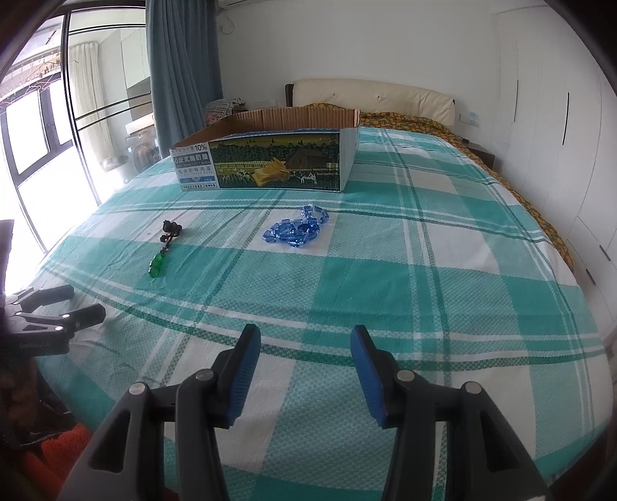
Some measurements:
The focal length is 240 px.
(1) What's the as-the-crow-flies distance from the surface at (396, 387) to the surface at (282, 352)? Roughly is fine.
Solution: 3 inches
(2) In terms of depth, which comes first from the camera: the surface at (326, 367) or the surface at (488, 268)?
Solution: the surface at (326, 367)
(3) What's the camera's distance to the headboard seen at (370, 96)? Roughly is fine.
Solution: 70 inches
